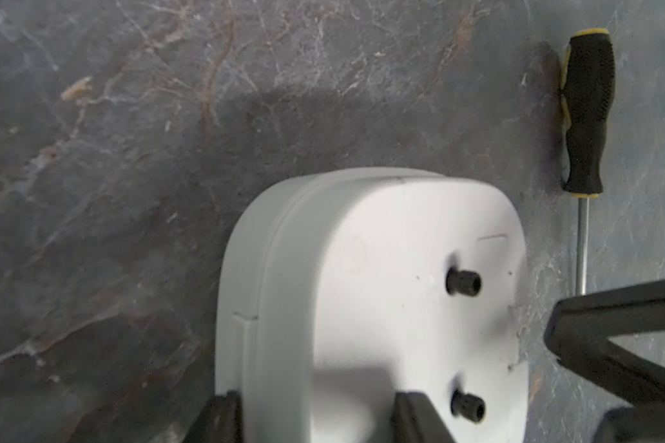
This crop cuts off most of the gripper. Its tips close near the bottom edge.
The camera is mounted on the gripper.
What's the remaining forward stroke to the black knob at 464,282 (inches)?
about 0.8 inches
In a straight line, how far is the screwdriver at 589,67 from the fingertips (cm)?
about 21.6 centimetres
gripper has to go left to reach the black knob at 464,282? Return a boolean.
false
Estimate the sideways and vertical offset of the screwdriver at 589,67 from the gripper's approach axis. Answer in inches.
right: 5.6 inches, up: 1.4 inches
